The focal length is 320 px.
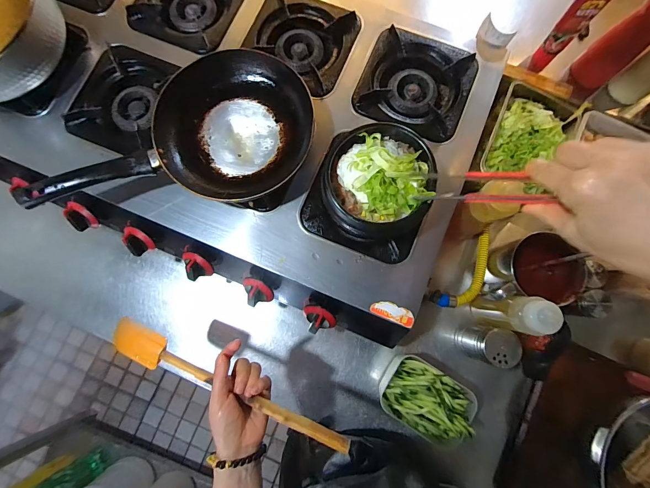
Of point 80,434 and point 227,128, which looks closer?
point 227,128

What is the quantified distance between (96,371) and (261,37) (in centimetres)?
149.4

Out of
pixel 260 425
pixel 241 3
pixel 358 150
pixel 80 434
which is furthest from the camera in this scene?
pixel 80 434

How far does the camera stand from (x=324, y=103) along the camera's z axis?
543 millimetres

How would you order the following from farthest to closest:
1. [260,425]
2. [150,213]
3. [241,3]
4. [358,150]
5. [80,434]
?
[80,434]
[241,3]
[150,213]
[358,150]
[260,425]

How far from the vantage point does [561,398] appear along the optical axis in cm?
55.2

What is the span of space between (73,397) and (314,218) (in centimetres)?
159.1

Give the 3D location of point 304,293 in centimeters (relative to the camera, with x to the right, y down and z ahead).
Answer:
(-3.4, 8.4, 53.2)

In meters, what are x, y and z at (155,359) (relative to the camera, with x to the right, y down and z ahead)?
(-0.219, 0.148, 0.407)

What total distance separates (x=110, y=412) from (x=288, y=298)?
4.248 ft

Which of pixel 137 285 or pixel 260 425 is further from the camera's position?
pixel 137 285

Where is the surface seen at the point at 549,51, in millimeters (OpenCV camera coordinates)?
(416, -357, 585)

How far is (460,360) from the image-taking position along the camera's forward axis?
23.85 inches

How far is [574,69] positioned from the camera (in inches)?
23.69

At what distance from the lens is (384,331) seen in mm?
529

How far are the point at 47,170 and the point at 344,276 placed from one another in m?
0.513

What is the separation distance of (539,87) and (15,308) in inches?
95.81

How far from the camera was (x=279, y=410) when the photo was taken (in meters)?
0.387

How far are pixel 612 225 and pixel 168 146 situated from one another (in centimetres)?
52.3

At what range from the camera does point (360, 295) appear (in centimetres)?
48.7

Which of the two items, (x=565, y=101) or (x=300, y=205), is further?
(x=565, y=101)

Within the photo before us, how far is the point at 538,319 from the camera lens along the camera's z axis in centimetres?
44.1

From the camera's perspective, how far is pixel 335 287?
0.484m
